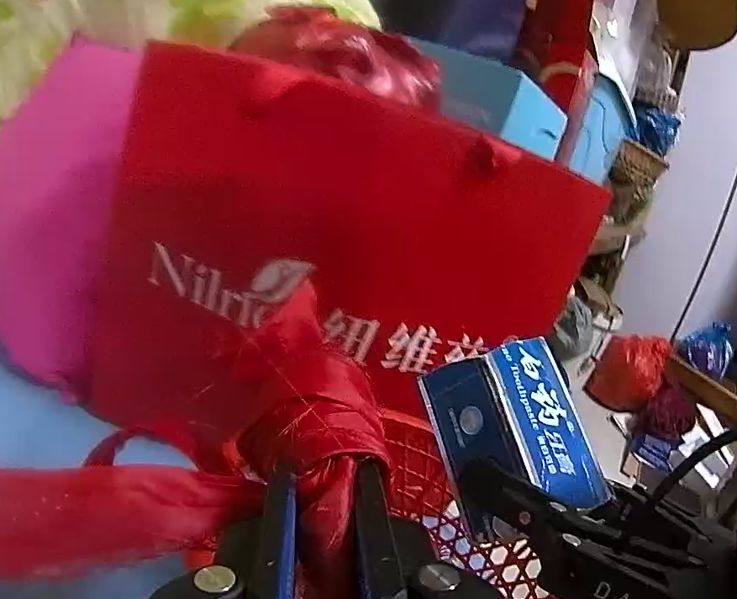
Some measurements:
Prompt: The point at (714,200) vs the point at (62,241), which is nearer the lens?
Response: the point at (62,241)

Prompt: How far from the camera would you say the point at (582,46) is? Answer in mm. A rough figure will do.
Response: roughly 726 mm

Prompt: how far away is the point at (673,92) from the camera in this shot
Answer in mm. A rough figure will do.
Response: roughly 1426 mm

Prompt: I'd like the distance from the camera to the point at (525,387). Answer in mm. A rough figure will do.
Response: roughly 194 mm

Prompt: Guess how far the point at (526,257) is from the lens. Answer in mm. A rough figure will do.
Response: roughly 340 mm

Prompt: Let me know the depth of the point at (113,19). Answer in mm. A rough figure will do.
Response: roughly 572 mm

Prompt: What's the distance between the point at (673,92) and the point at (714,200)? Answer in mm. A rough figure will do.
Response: roughly 712 mm

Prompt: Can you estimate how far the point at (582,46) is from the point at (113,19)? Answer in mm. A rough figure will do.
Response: roughly 713 mm

